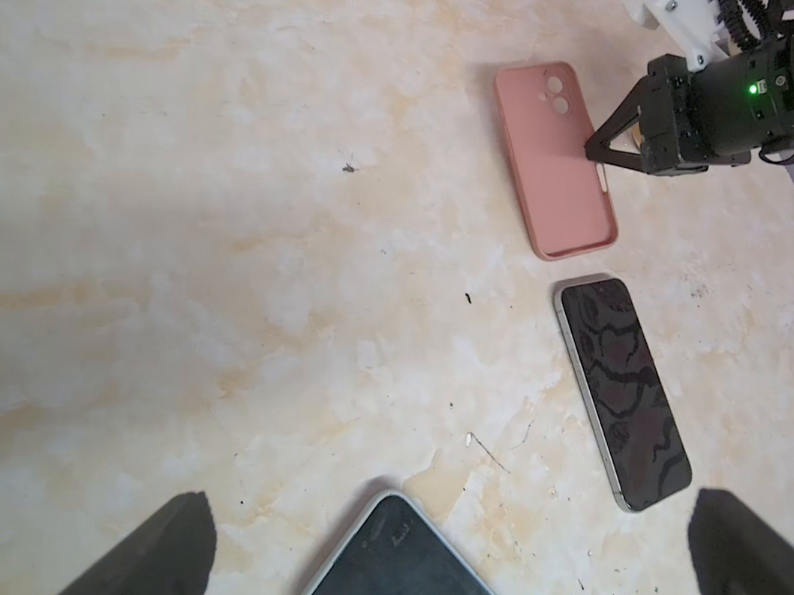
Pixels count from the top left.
After a horizontal flip of this photo, the bare black phone would be on which side of the gripper: right or left?
Answer:
Left
From the camera's view, which side of the gripper, right or left, is opposite the side the bare black phone is on?
Answer:
Left
